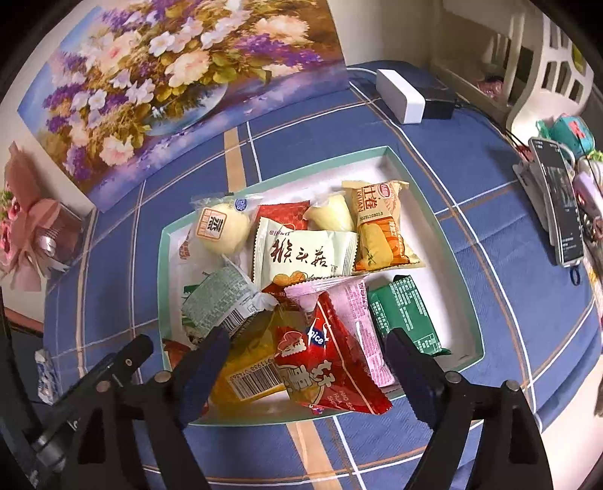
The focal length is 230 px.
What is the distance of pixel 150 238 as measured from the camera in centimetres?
29.7

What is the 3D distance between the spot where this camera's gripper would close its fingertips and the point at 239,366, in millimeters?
76

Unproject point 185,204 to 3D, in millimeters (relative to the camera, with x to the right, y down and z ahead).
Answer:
(-176, -90, 300)

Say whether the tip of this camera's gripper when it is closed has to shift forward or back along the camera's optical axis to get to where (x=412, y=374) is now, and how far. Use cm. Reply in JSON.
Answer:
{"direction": "back", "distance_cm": 5.4}

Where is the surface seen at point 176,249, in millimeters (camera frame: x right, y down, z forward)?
(-164, -20, 264)

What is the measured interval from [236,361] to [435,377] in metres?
0.146

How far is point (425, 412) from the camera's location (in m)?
0.061

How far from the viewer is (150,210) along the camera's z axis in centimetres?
32.1

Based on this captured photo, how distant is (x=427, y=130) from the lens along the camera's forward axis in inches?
9.90

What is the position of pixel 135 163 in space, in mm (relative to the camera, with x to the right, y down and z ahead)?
(-327, -196, 325)

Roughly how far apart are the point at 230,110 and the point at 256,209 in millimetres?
223

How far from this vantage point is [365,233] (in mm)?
184

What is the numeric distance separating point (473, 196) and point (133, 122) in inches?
20.57

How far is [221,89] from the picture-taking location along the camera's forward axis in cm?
27.6

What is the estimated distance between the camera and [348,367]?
108 mm

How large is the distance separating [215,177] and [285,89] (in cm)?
19.2

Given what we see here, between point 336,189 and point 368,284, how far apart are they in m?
0.112

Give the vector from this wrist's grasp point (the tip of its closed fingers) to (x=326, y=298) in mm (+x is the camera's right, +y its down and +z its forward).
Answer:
(10, -19, -10)

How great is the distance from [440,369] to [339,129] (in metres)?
0.312

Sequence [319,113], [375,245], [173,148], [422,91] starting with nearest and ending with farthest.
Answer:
[375,245], [422,91], [319,113], [173,148]

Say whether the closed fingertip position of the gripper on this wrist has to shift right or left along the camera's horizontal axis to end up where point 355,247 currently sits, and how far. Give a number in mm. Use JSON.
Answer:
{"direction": "right", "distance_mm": 42}

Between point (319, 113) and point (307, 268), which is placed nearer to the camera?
point (307, 268)

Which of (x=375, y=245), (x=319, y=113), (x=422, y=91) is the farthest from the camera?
(x=319, y=113)

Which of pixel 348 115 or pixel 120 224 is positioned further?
pixel 120 224

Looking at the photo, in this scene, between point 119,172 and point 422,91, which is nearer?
point 422,91

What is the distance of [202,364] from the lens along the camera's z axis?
7.8 centimetres

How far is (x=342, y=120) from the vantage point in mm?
288
